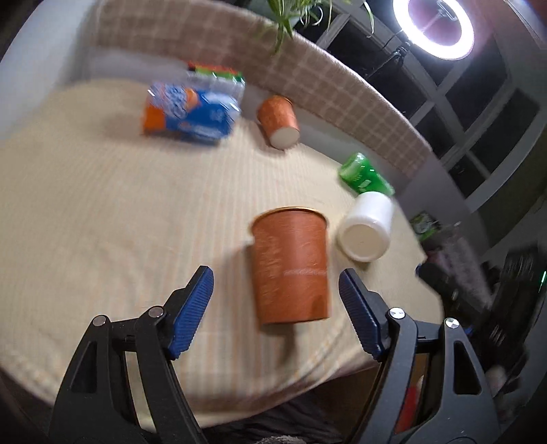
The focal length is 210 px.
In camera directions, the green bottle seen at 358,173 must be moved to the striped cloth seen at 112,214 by 31 cm to the left, 8 cm down and 24 cm back.
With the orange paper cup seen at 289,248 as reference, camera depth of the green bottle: farther.
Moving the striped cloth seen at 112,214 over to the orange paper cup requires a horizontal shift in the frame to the right.
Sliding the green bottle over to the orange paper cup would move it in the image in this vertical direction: down.
